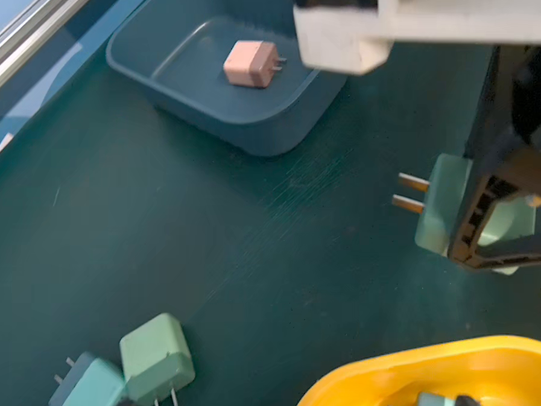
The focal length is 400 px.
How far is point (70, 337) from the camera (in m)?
0.32
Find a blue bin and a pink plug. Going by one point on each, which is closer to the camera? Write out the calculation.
Blue bin: at (219, 6), depth: about 47.3 cm
Pink plug: at (251, 64), depth: about 39.1 cm
Compare the depths: 39.1 < 47.3
Closer to the camera: pink plug
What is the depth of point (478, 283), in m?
0.27
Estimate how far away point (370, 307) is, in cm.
28.0
